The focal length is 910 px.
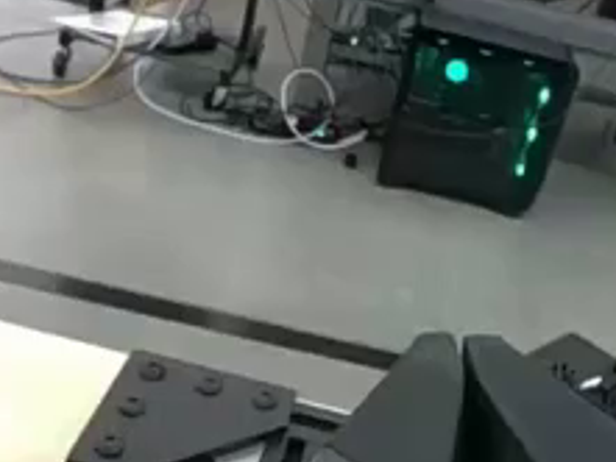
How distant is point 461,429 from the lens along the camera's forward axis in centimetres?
8.3

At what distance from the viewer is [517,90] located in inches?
96.02

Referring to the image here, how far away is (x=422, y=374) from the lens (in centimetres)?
9.3

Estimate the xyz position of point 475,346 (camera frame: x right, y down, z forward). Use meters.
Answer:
(0.019, 0.013, 0.101)

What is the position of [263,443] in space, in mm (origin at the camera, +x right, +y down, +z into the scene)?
(-15, 73, 311)

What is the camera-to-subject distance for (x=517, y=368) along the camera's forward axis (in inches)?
3.66

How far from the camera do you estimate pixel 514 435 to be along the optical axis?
78 millimetres

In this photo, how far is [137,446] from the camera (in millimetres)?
296

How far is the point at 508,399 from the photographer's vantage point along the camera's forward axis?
85 millimetres

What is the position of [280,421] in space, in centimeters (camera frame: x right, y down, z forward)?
(-0.9, 6.7, 31.8)

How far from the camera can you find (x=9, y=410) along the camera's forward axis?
31.4 centimetres

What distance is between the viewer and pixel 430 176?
8.440 feet
